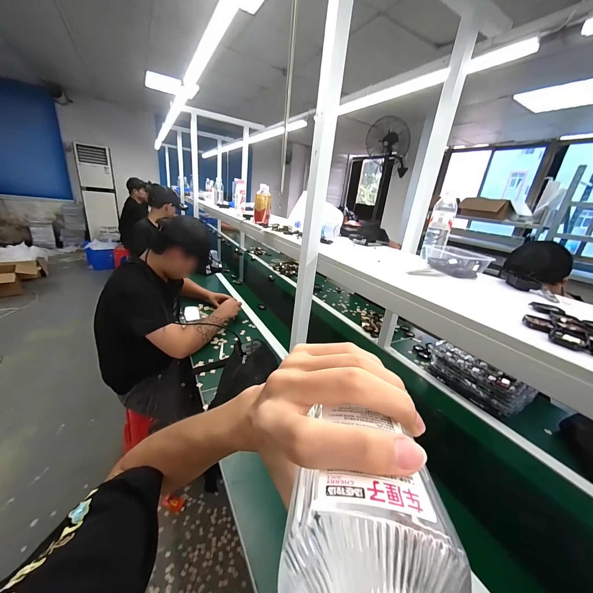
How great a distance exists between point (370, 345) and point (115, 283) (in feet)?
3.516

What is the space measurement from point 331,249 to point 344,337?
1.858 ft

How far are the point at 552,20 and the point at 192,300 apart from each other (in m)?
1.690

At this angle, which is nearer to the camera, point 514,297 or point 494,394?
point 514,297

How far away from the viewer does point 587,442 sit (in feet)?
2.184

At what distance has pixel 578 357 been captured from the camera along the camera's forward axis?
344 millimetres

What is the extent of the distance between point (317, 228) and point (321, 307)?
68.6 cm

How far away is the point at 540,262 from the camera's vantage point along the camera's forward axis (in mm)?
982

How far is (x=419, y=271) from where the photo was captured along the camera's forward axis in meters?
0.668

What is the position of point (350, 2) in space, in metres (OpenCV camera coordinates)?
(0.118, -0.635, 0.554)

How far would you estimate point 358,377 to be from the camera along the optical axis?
0.137 m

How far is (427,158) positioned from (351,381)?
99.7cm

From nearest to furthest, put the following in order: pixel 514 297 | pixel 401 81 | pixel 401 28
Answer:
pixel 514 297
pixel 401 81
pixel 401 28

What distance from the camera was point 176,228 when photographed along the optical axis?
0.951 meters

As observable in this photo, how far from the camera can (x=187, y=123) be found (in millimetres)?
2216

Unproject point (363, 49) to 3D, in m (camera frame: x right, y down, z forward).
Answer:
(0.490, -1.801, 1.872)

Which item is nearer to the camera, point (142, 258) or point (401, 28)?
point (142, 258)

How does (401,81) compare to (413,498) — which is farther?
(401,81)

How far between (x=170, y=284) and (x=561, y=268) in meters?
1.521

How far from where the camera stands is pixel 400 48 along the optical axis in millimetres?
1831

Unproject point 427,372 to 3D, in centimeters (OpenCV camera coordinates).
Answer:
(50.7, 29.2, 98.9)

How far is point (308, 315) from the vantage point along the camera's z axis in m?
0.833

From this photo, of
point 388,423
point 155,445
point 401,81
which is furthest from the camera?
point 401,81
